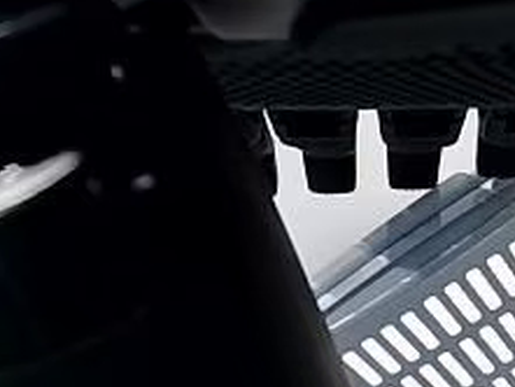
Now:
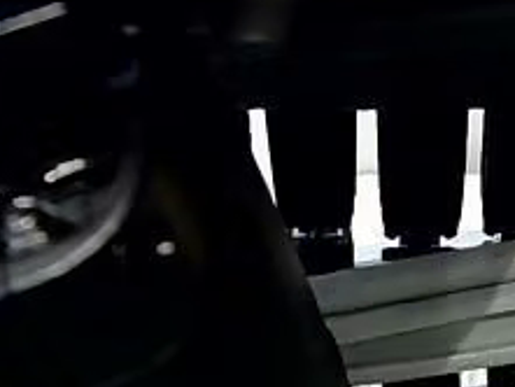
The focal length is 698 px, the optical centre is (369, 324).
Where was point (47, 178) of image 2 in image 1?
moved
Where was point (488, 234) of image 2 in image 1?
moved
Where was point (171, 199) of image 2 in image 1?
on the gripper
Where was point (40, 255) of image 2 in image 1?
moved
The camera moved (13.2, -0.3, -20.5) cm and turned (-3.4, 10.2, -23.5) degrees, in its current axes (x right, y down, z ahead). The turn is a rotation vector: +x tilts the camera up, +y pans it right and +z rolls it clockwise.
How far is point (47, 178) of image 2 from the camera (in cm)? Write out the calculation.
Match in image 1: it moved, so can't triangulate
Depth by eye ≈ 5.5 cm
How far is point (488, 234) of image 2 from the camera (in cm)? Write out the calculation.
Match in image 1: it moved, so can't triangulate
Depth by eye ≈ 12.0 cm
